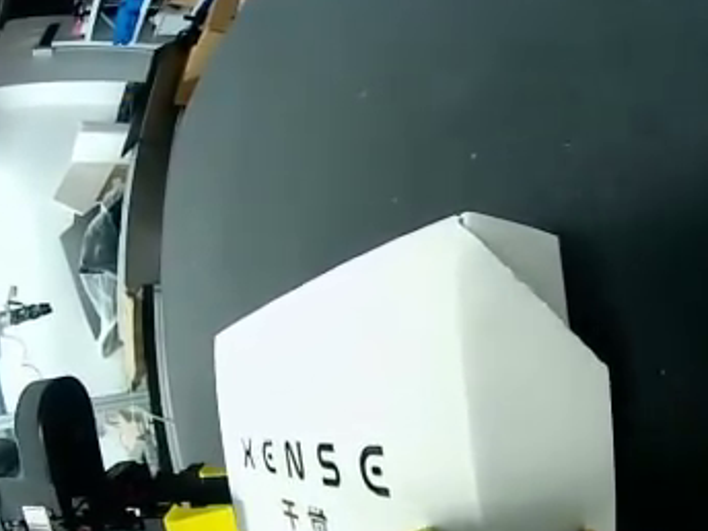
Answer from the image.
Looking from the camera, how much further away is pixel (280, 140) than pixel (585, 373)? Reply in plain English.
Something like 214 millimetres.
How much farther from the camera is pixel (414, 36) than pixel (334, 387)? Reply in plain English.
Depth difference is 61 millimetres.
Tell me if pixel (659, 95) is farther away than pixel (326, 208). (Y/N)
N
